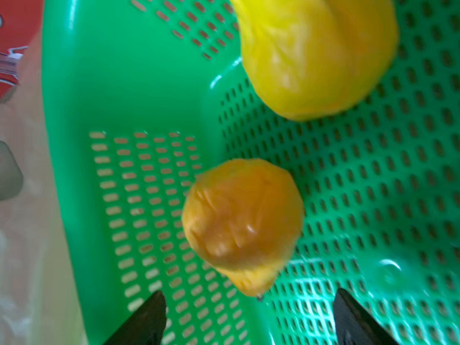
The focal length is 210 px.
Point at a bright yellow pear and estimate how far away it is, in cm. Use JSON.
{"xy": [319, 44], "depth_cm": 7.8}
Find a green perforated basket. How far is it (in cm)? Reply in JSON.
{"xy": [427, 175], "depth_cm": 10.4}
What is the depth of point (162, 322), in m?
0.090
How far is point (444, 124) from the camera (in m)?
0.099
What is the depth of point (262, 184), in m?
0.103
